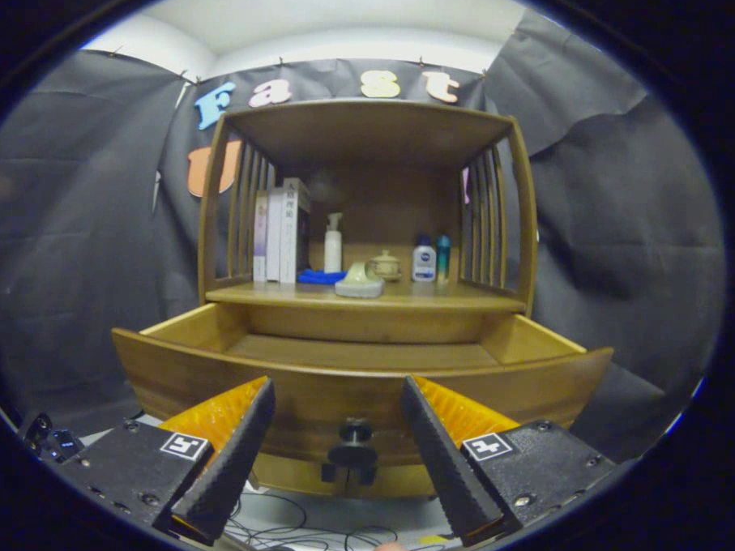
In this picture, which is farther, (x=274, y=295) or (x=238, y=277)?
(x=238, y=277)

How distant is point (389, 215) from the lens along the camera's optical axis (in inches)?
27.80

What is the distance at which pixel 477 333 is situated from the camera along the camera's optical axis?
484mm

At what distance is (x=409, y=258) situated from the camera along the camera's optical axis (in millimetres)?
715

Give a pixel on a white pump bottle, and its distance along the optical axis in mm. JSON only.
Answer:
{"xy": [333, 244], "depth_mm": 662}

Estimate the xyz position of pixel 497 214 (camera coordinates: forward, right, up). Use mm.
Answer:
(465, 265, 140)

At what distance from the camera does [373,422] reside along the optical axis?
14.1 centimetres

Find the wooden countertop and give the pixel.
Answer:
(466, 299)

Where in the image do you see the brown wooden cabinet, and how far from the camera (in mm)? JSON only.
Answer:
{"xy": [369, 145], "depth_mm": 548}

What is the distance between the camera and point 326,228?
0.708m

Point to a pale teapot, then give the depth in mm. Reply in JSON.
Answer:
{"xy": [385, 268], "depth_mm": 636}

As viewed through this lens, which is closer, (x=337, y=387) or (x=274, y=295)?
(x=337, y=387)

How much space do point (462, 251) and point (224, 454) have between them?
72.2cm

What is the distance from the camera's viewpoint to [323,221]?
0.707 metres

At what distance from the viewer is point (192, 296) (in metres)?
0.975

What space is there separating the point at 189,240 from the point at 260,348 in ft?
2.756

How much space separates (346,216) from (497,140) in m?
0.465

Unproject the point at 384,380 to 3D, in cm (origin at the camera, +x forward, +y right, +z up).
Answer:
(13.9, 1.1, -6.9)

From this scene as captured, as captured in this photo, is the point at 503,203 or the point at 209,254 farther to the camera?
the point at 503,203

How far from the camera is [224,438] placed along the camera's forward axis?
0.225ft

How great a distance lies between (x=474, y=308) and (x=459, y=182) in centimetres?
48.9
